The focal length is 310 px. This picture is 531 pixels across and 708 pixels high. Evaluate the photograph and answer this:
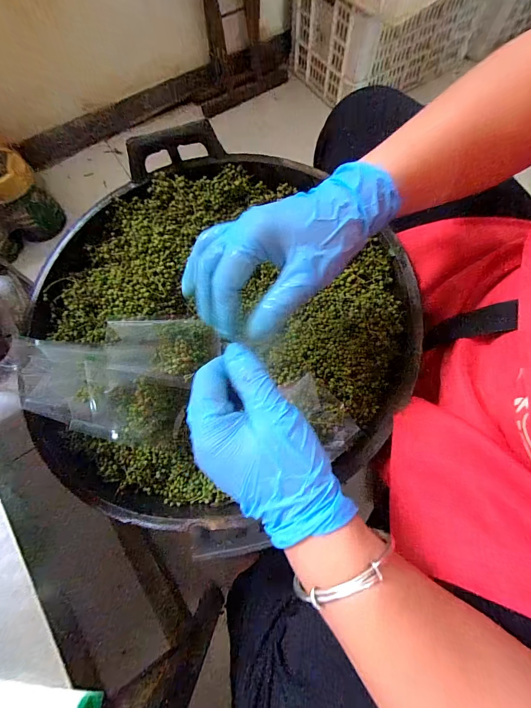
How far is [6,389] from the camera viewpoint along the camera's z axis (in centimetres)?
35.6

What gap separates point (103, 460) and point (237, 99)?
1215 millimetres

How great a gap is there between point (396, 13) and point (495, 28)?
1.921ft

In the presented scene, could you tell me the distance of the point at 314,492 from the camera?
179 mm

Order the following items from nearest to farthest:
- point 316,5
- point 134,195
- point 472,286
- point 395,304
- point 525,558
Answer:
point 525,558
point 472,286
point 395,304
point 134,195
point 316,5

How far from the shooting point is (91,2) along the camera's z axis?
803mm

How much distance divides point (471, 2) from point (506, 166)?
1.099 metres

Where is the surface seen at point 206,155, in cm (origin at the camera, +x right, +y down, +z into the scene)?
(-8.1, -26.9, 42.8)

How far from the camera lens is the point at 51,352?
352 mm

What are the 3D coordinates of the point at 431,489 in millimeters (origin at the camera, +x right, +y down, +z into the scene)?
(150, 122, 285)

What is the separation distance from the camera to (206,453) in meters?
0.190

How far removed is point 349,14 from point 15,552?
1.220 metres

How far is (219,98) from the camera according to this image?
101.9cm

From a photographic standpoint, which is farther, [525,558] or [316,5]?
[316,5]

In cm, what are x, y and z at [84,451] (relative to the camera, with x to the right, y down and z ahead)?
(-21.5, 11.6, 37.5)

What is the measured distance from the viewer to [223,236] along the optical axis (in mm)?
238

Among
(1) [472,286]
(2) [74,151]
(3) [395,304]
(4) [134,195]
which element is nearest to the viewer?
(1) [472,286]

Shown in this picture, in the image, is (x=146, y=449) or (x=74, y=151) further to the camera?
(x=74, y=151)

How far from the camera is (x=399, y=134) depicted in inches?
9.64

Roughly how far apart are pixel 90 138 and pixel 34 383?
3.180 feet

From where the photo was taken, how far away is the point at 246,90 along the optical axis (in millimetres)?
1069

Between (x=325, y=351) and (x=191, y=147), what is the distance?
32.1 centimetres

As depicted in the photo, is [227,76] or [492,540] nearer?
[492,540]
